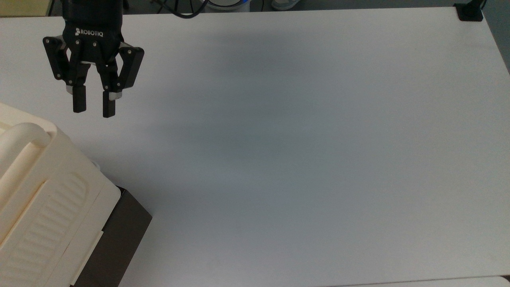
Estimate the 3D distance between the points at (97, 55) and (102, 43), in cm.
1.8
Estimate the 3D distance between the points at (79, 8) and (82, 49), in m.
0.060
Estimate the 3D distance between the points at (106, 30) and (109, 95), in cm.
8.7
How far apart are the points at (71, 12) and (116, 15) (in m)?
0.053
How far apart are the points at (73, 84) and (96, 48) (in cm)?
6.9
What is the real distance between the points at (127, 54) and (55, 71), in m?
0.114
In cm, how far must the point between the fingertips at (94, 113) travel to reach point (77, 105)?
2.4
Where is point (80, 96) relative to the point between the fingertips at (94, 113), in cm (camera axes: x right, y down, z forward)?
-1.9, -2.3, -0.4
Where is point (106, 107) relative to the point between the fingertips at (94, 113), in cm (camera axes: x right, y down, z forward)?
2.5, -0.7, -1.8
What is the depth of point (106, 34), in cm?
47.2
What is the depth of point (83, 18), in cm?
44.5
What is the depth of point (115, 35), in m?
0.473
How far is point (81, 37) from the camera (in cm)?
47.8
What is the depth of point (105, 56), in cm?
48.0
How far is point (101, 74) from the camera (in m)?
0.484
